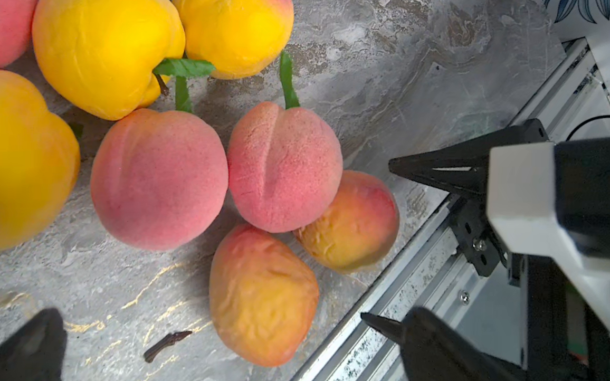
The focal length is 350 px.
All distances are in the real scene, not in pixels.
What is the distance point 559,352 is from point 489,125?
0.285 meters

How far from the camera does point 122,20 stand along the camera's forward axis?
0.492 ft

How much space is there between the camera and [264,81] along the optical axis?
27.6 centimetres

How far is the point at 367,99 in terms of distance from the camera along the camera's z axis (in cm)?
33.8

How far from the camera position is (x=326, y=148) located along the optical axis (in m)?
0.212

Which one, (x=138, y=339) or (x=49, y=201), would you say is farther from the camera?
(x=138, y=339)

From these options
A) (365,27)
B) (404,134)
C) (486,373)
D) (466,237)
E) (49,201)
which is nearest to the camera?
(486,373)

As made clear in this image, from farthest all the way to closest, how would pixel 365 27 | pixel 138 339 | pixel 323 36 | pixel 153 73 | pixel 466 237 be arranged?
pixel 466 237 → pixel 365 27 → pixel 323 36 → pixel 138 339 → pixel 153 73

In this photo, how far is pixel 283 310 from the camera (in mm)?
216

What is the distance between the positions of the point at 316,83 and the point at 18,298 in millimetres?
256

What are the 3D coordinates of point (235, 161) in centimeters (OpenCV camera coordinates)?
(-4.2, -1.7, 20.6)

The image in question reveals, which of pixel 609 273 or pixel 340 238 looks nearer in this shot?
pixel 609 273

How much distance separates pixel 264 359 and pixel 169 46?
17.5 centimetres

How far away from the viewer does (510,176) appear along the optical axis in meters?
0.156

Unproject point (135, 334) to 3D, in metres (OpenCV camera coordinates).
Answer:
(-0.109, 0.085, 0.226)

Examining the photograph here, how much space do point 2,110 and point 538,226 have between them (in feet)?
0.711

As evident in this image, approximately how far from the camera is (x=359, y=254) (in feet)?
0.840

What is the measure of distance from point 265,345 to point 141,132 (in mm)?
131

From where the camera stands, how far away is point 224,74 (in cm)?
21.7

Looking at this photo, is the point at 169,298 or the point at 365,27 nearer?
the point at 169,298

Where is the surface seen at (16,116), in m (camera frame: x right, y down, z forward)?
(-0.128, -0.029, 0.134)

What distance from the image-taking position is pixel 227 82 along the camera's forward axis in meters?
0.258

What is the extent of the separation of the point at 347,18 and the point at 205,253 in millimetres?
233
